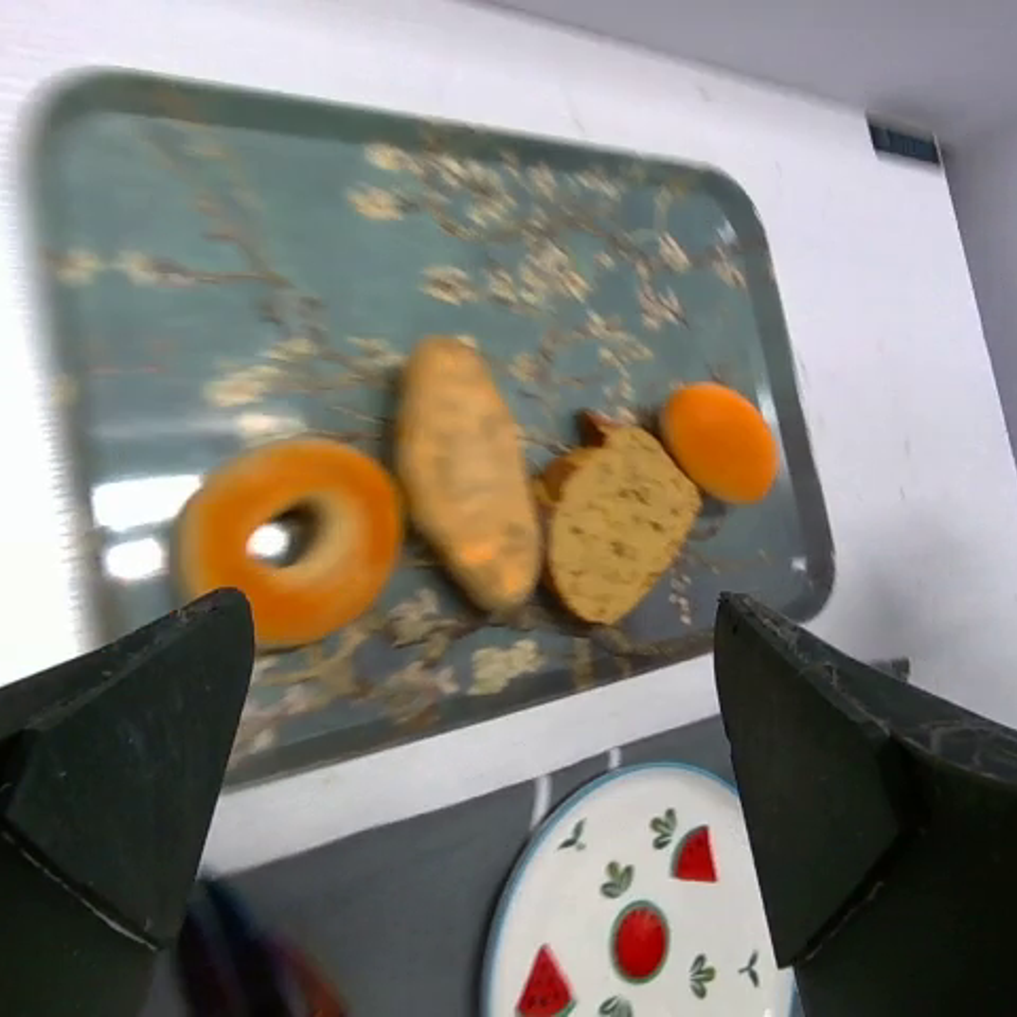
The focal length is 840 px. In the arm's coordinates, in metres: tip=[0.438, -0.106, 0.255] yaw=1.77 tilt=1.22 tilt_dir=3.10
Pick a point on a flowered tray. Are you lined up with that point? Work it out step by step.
Flowered tray: pixel (255, 253)
Going straight down, the gripper lands at: (185, 679)
Offset right in the picture ≈ 0.009 m
Offset up in the picture ≈ 0.195 m
Picture right, in the arm's axes = (cos(yaw), sin(yaw)) = (cos(1.77), sin(1.77)) = (-0.198, 0.980)
Picture up, in the arm's axes = (-sin(yaw), cos(yaw)) = (-0.980, -0.198)
Move = offset right × picture right + offset up × picture up = 0.009 × (-0.198, 0.980) + 0.195 × (-0.980, -0.198) = (-0.193, -0.030) m
New position = tip + move = (0.438, -0.106) + (-0.193, -0.030) = (0.245, -0.136) m
Length of the move = √((-0.193)² + (-0.030)²) = 0.195 m
Lined up (within 0.02 m)? 0.195 ≥ 0.02, so no
